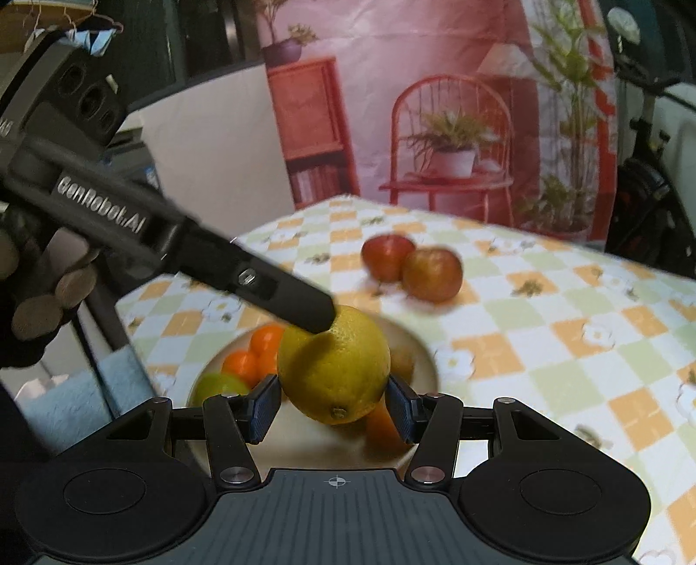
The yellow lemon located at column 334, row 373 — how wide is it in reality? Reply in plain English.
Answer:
In reality, the yellow lemon located at column 334, row 373 is 4.8 cm wide.
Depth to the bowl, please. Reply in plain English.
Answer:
Along the camera's viewing axis, the bowl is 22.2 cm out.
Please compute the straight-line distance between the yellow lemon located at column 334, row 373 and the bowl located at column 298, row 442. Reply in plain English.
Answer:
The yellow lemon located at column 334, row 373 and the bowl located at column 298, row 442 are 12.5 cm apart.
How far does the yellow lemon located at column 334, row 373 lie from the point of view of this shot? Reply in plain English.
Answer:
The photo places the yellow lemon located at column 334, row 373 at a depth of 12.4 cm.
